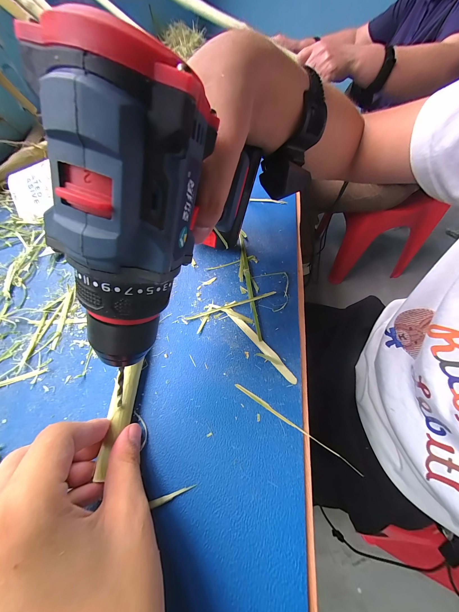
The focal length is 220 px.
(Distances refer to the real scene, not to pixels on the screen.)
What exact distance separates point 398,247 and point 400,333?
4.374 feet

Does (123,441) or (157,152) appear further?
(123,441)

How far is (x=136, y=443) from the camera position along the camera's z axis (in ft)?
0.53

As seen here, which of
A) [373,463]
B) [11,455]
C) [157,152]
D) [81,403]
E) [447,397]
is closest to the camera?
[157,152]

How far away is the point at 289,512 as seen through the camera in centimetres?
14.9

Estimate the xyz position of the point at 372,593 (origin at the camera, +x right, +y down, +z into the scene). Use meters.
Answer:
(0.417, 0.838, 0.641)

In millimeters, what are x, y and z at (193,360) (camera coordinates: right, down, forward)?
(-34, 52, 209)

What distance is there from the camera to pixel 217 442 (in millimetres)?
172

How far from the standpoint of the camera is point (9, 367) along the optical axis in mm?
213

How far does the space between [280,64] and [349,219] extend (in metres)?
1.00

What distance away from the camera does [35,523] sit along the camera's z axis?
0.288 feet

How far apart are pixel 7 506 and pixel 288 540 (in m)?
0.16

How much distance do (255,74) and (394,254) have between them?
155.3 centimetres

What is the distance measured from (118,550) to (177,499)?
0.198 ft

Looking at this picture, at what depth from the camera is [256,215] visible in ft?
1.08

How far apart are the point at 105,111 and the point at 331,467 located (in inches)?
19.33

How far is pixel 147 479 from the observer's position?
16.1cm

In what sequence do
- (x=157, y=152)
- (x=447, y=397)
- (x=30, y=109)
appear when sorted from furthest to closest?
1. (x=30, y=109)
2. (x=447, y=397)
3. (x=157, y=152)

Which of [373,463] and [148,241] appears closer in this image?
[148,241]

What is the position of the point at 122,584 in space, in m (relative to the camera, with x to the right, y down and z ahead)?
(-0.044, 0.116, 0.091)

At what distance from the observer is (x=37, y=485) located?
9.7 cm

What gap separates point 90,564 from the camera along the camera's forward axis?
91mm
